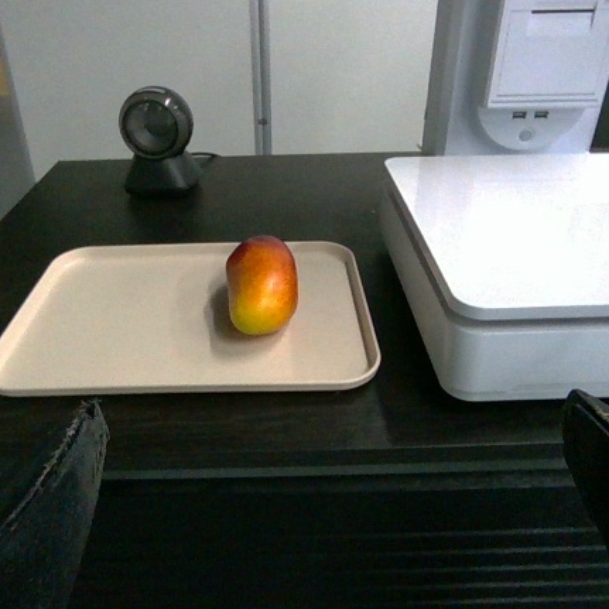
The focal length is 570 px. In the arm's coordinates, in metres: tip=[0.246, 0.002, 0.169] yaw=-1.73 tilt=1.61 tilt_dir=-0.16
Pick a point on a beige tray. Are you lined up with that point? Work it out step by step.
Beige tray: pixel (127, 334)
Going straight down, the gripper lands: below the image
Gap right in the image: about -0.139 m
Gap up in the image: about 0.324 m
Image right, in the arm's axes = (cos(yaw), sin(yaw)) = (cos(-1.73), sin(-1.73)) = (-0.159, -0.987)
Image up, in the arm's axes = (-sin(yaw), cos(yaw)) = (0.987, -0.159)
Move = gap right * image right + gap up * image up = -0.139 * (-0.159, -0.987) + 0.324 * (0.987, -0.159) = (0.342, 0.086) m
New position = tip + move = (0.246, 0.002) + (0.342, 0.086) = (0.588, 0.088) m
Length of the move = sqrt(0.342^2 + 0.086^2) = 0.353 m
Lined up (within 0.02 m)? 0.353 >= 0.02, so no
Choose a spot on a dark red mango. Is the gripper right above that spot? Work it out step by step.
Dark red mango: pixel (263, 286)
Going straight down, the gripper lands: below the image
Gap right in the image: about -0.023 m
Gap up in the image: about 0.315 m
Image right, in the arm's axes = (cos(yaw), sin(yaw)) = (cos(-1.73), sin(-1.73)) = (-0.159, -0.987)
Image up, in the arm's axes = (-sin(yaw), cos(yaw)) = (0.987, -0.159)
Move = gap right * image right + gap up * image up = -0.023 * (-0.159, -0.987) + 0.315 * (0.987, -0.159) = (0.315, -0.027) m
New position = tip + move = (0.246, 0.002) + (0.315, -0.027) = (0.561, -0.025) m
Length of the move = sqrt(0.315^2 + (-0.027)^2) = 0.316 m
Lined up (within 0.02 m)? 0.316 >= 0.02, so no
